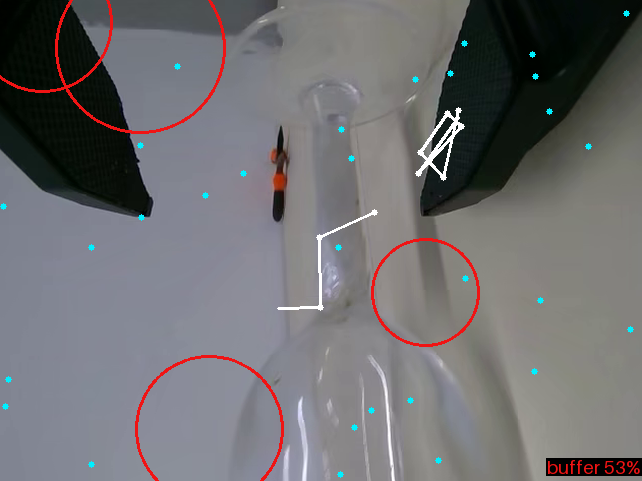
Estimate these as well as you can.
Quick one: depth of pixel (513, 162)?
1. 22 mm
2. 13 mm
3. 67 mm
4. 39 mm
3
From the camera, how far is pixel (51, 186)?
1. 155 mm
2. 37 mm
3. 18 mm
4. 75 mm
4
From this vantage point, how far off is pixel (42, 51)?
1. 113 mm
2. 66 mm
2
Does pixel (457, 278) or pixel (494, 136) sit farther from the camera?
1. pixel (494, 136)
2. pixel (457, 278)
2
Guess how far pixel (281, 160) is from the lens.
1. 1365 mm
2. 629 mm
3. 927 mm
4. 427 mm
2
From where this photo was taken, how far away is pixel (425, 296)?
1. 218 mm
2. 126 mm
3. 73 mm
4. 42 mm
2
